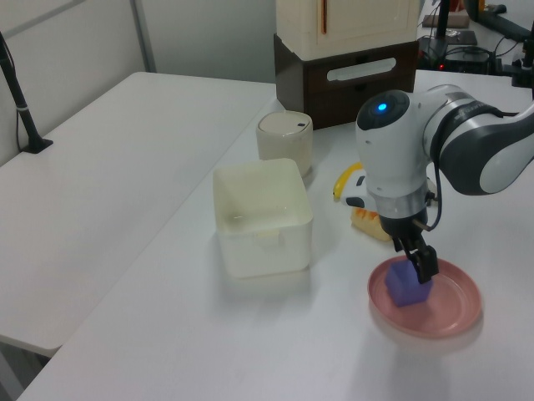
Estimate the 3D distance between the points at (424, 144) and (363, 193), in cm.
11.7
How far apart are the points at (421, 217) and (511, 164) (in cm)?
18.4
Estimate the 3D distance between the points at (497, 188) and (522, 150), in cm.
5.3
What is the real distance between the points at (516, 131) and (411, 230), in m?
0.229
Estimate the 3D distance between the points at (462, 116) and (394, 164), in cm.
10.3
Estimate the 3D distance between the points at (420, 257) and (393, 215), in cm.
8.7
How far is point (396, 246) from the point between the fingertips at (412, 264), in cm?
4.2
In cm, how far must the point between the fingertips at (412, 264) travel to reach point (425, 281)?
5.0
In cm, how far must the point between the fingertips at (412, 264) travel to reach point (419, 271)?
6.8
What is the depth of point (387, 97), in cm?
66.2
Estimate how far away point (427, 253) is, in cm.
78.1
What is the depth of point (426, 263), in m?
0.788
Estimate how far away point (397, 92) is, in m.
0.661
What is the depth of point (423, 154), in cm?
70.3
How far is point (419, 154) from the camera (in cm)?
68.2
